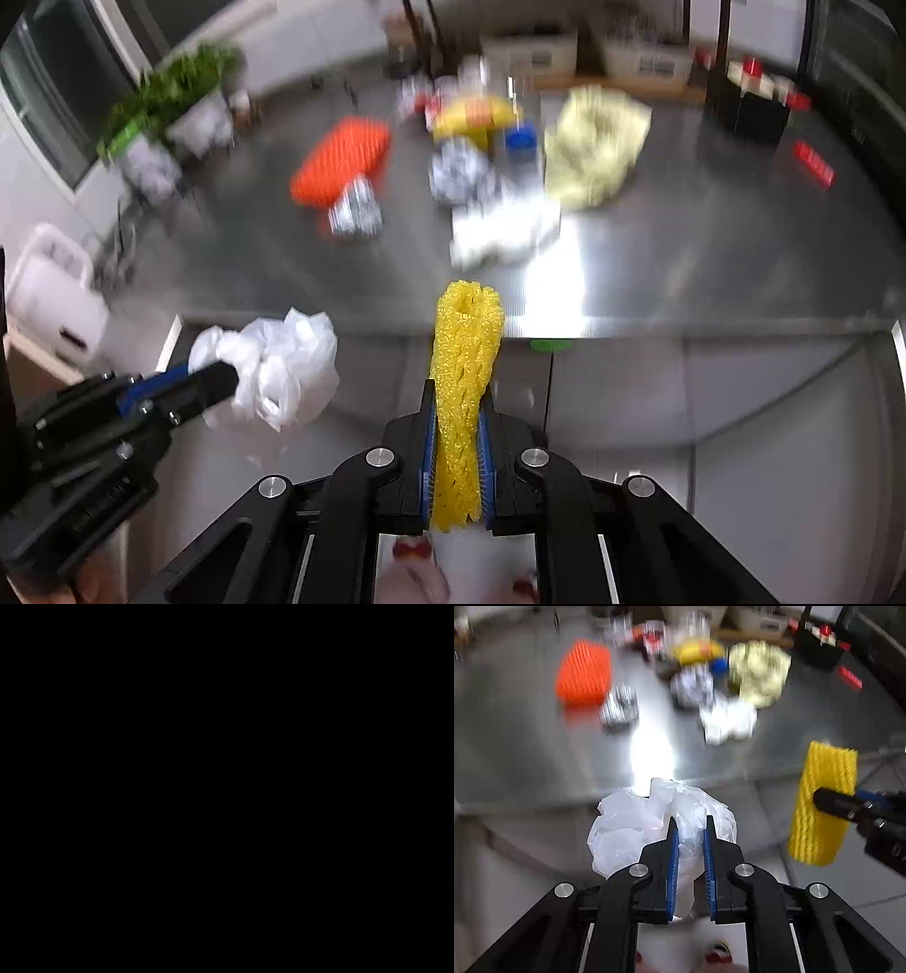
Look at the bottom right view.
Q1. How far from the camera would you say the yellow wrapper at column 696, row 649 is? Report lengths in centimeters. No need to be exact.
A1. 29

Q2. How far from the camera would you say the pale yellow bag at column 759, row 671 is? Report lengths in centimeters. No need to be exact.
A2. 32

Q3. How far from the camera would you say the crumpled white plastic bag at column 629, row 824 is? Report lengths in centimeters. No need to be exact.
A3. 15

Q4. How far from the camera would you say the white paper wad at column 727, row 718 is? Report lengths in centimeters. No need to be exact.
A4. 30

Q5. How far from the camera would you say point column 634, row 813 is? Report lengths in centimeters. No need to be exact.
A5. 15

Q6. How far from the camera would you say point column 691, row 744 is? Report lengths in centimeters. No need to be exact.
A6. 30

